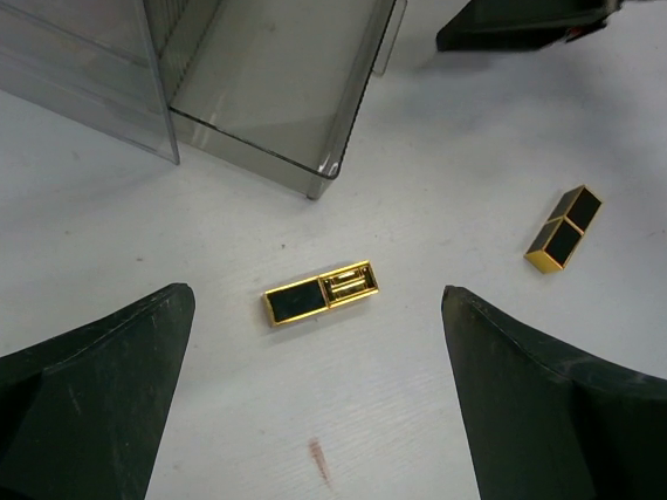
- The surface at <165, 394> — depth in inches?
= 5.1
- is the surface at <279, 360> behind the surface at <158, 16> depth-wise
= Yes
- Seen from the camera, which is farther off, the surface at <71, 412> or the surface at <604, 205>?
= surface at <604, 205>
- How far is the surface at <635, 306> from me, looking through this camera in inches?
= 15.1
